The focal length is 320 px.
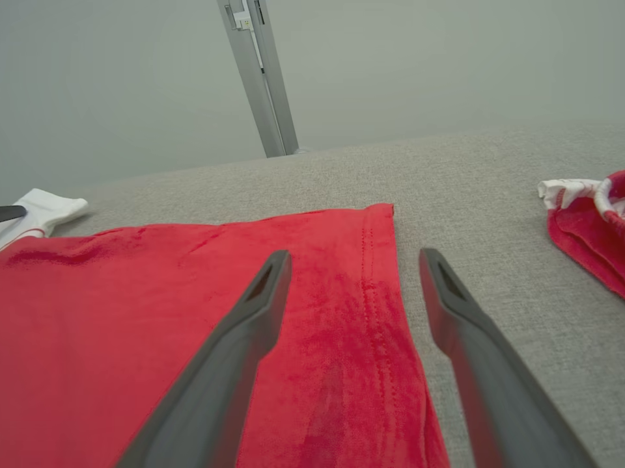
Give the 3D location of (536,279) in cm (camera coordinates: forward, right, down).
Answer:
(15.8, 11.7, 2.4)

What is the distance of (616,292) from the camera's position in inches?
5.56

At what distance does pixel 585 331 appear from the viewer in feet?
0.43

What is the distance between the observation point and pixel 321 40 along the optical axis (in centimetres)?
55.1

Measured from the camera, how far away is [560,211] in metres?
0.17

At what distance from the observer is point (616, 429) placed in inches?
4.09

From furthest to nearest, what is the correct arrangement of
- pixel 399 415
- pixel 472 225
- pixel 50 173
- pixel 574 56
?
pixel 50 173, pixel 574 56, pixel 472 225, pixel 399 415

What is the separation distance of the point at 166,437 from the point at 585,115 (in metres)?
0.80

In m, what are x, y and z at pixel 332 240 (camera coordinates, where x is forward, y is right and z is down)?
(0.195, 0.012, 0.004)

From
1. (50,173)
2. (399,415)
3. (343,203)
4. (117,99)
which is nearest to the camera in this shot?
(399,415)

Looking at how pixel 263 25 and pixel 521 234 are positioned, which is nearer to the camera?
pixel 521 234

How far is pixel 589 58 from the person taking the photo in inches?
20.06

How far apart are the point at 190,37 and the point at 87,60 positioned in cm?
20.0

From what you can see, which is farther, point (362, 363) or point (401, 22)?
point (401, 22)

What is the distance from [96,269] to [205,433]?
0.21m

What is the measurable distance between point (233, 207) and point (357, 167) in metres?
0.12

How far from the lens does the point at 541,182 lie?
0.689 ft

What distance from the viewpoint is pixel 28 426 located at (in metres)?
0.15

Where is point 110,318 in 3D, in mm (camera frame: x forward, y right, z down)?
(194, -116, 48)

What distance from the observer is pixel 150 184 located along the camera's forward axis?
1.172 ft

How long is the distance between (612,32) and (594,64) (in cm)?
5.4

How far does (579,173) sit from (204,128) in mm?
619

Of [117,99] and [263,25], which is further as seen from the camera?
[117,99]
